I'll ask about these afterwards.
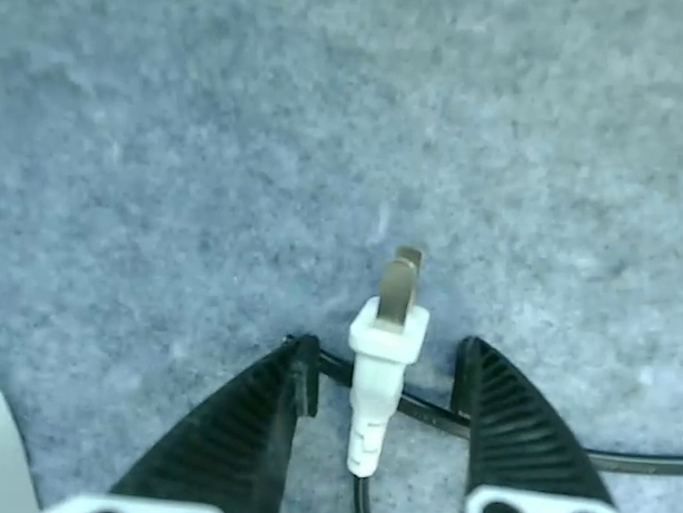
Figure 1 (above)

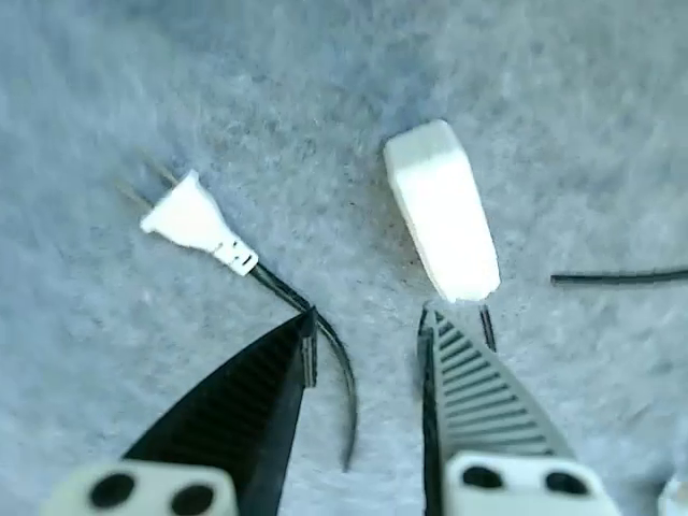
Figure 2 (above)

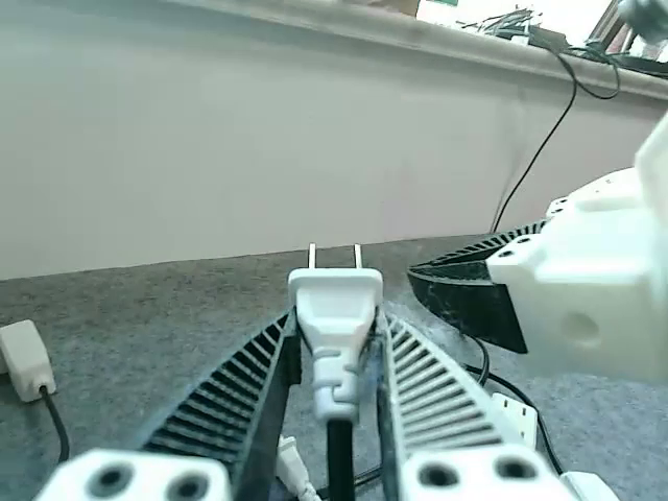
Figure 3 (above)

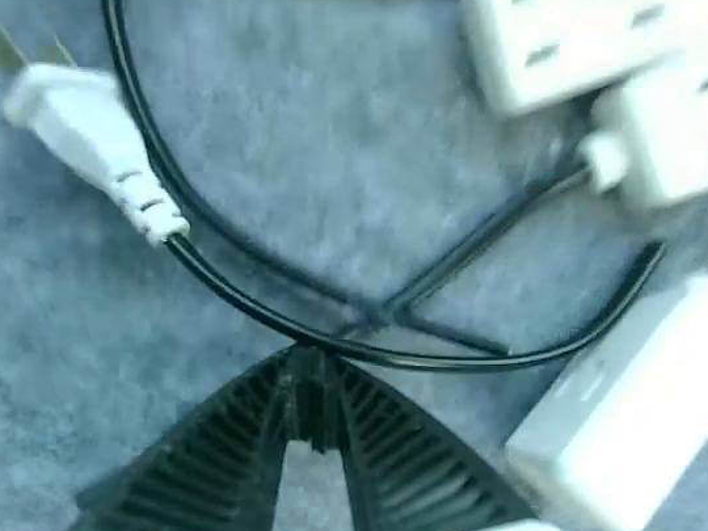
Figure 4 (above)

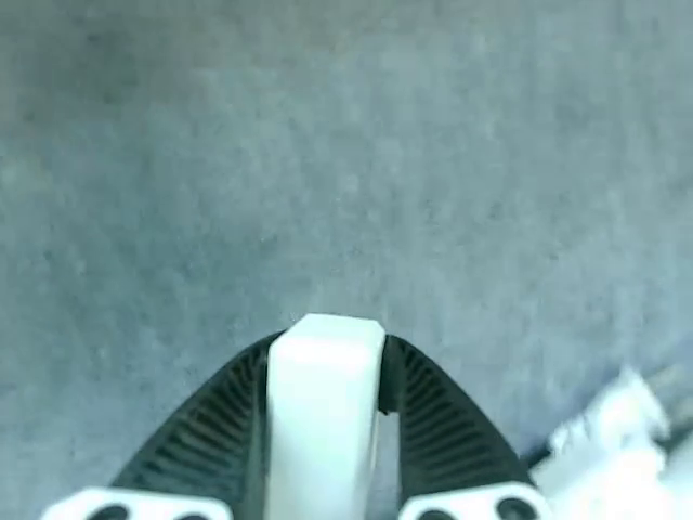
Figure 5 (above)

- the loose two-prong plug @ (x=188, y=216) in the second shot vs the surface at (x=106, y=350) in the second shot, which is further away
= surface at (x=106, y=350) in the second shot
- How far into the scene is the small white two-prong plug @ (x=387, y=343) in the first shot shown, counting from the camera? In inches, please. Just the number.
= 4.0
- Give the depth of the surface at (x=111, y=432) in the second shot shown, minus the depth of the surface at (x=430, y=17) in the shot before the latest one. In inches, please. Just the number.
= 3.8
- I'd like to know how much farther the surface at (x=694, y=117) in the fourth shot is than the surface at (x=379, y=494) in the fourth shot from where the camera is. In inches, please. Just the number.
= 1.4
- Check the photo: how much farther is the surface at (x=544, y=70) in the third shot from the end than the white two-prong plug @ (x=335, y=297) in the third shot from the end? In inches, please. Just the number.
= 17.1
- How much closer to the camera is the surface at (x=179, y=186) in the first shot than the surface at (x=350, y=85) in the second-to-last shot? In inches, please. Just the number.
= 0.8
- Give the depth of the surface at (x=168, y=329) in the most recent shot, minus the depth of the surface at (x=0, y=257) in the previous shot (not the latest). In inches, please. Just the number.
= 2.9
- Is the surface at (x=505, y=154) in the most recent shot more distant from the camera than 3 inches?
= yes
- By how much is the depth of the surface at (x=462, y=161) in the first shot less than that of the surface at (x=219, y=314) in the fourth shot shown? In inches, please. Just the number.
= 0.9
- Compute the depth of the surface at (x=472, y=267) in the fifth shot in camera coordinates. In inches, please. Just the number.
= 7.2
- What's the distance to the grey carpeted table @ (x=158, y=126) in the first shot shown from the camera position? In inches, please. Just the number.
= 4.4
